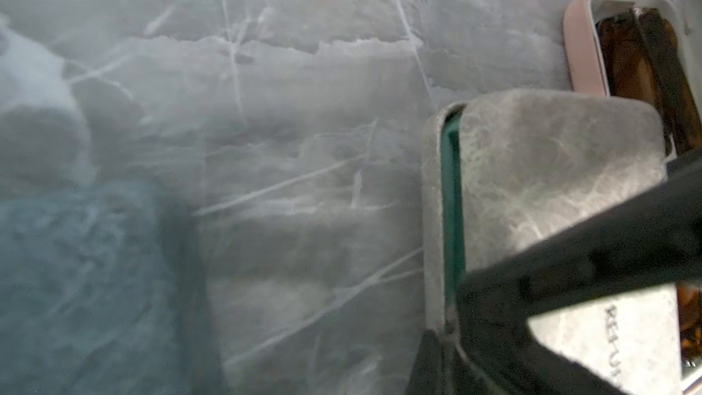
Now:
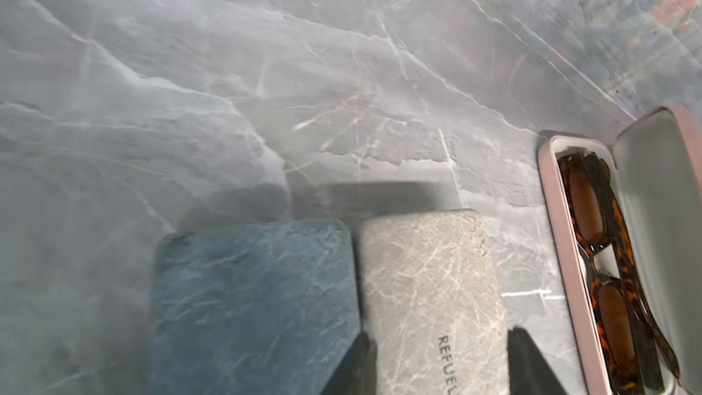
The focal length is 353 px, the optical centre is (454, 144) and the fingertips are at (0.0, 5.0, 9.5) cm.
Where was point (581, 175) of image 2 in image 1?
[632, 48]
